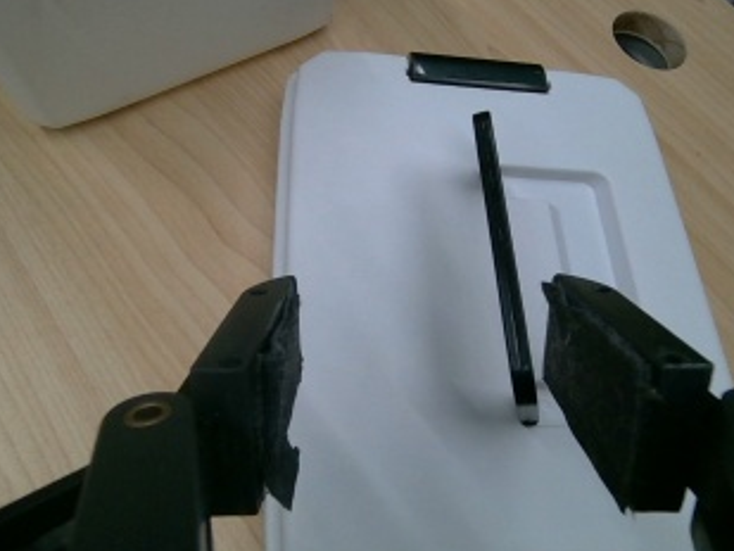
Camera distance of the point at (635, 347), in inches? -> 2.9 inches from the camera.
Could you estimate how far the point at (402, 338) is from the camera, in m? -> Maybe 0.184 metres.
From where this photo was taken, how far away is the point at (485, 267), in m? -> The point at (485, 267) sits about 0.202 metres away.
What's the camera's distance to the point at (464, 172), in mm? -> Depth: 220 millimetres.
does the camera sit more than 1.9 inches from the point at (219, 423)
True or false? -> True.
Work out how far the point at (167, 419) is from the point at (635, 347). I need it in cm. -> Around 6.6 centimetres.
